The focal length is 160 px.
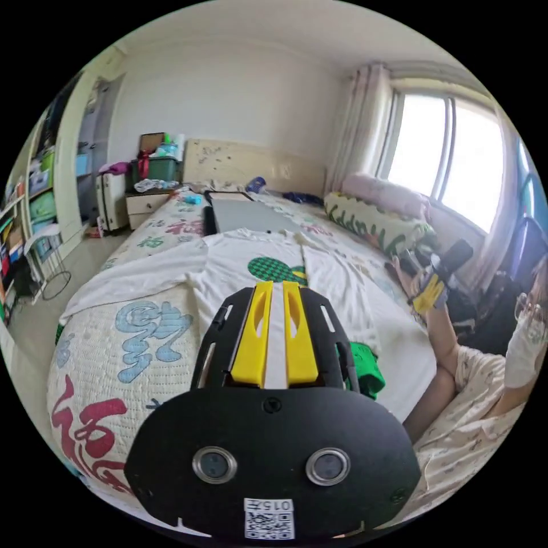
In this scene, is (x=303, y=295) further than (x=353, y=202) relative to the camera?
No

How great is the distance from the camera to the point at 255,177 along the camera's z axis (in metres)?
2.161

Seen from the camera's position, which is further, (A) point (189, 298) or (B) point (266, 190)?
(B) point (266, 190)

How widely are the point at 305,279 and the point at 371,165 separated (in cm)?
239.1

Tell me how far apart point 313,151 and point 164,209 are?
261.5cm

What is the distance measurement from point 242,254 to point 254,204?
1.034 meters

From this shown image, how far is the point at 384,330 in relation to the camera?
39.3 cm

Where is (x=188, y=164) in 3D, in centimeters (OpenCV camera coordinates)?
(-122.4, -161.0, 171.6)

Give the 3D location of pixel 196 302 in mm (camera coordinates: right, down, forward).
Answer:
(-190, 54, 354)

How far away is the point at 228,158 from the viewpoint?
1.880 meters

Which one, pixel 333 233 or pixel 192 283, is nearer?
pixel 192 283

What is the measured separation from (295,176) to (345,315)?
2.688 metres

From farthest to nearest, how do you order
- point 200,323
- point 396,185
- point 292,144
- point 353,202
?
1. point 292,144
2. point 353,202
3. point 396,185
4. point 200,323

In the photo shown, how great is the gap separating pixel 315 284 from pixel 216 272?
11.80 inches

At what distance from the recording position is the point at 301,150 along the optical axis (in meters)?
2.180

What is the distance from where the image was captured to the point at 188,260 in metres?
0.479

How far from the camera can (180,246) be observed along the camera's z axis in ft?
1.768

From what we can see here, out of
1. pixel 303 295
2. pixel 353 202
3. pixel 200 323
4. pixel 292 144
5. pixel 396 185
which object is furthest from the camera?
pixel 292 144

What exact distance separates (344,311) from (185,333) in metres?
0.397

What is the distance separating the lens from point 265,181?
217.3cm

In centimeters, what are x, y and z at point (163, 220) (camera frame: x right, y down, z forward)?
(-65.8, -34.5, 77.1)

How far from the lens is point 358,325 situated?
0.387 m

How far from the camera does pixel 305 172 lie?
2.391m
